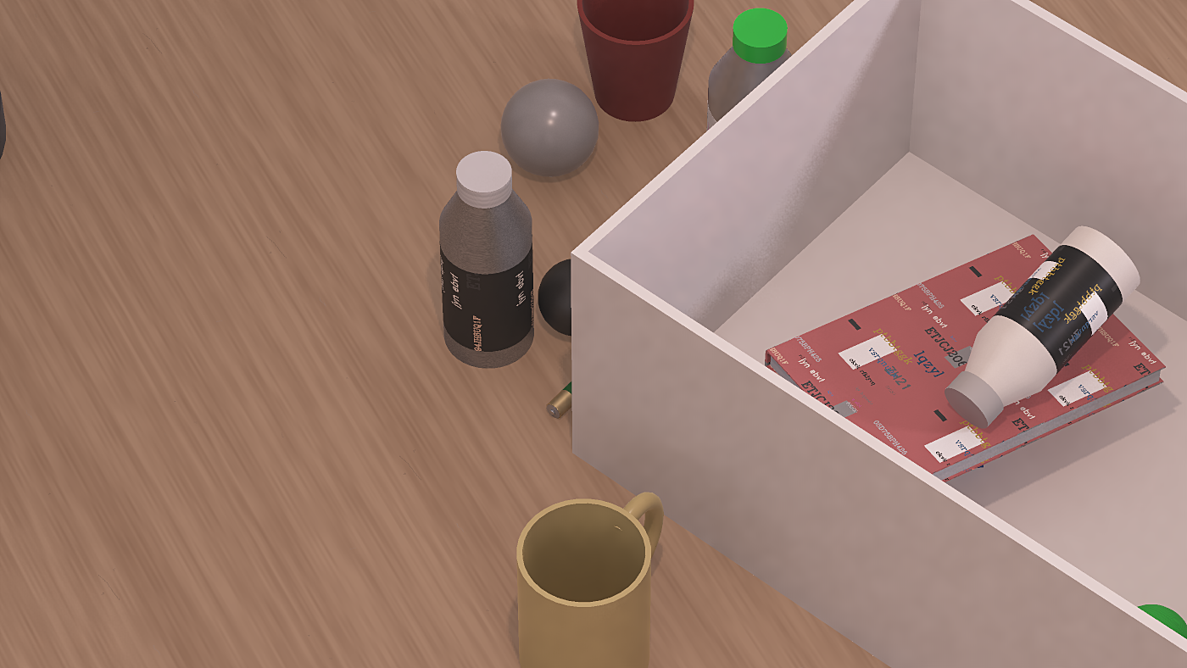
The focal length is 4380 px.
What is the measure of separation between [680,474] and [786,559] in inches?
2.93

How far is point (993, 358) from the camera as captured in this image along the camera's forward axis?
2.314 m

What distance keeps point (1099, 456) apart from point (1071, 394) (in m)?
0.066

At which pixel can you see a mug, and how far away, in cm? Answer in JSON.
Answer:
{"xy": [587, 584], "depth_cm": 232.8}

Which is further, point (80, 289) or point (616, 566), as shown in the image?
point (80, 289)

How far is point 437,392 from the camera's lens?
2.437 meters

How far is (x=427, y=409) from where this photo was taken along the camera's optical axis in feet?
7.969

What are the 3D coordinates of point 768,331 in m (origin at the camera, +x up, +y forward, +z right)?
(0.001, 2.460, 0.098)

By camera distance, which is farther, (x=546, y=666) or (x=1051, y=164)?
(x=1051, y=164)

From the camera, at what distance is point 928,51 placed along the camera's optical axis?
247.3 centimetres

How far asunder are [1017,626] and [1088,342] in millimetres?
231

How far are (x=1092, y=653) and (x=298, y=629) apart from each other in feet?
1.430

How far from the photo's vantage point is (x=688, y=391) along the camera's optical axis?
228.4cm

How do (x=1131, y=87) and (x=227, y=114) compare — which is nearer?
(x=1131, y=87)

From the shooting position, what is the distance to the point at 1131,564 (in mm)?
2357

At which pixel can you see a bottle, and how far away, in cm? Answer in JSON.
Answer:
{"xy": [487, 265], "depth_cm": 237.9}

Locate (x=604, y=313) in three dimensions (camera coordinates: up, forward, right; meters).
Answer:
(0.011, 2.293, 0.006)

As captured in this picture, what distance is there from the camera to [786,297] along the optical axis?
8.125 ft

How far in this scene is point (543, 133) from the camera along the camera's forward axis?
2.497m
